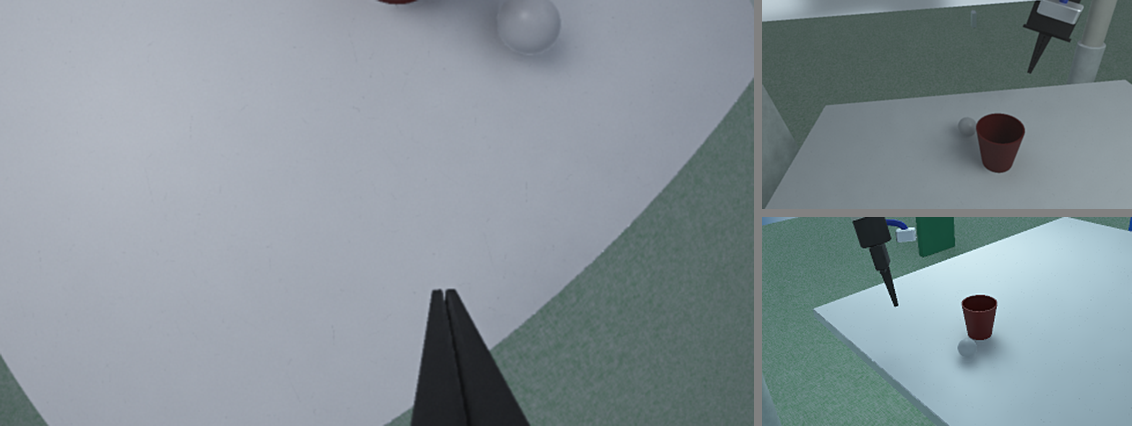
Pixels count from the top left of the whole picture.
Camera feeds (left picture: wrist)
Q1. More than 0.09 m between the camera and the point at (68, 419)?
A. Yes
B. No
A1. A

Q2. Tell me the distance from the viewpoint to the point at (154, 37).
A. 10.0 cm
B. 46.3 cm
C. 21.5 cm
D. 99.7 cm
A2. C

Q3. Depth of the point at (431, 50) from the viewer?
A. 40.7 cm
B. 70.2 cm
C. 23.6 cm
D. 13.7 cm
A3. C

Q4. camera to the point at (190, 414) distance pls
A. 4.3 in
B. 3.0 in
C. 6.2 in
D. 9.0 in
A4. D

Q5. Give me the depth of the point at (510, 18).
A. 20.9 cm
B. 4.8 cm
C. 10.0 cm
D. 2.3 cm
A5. A

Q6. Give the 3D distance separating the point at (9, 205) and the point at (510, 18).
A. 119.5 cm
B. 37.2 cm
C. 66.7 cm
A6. B

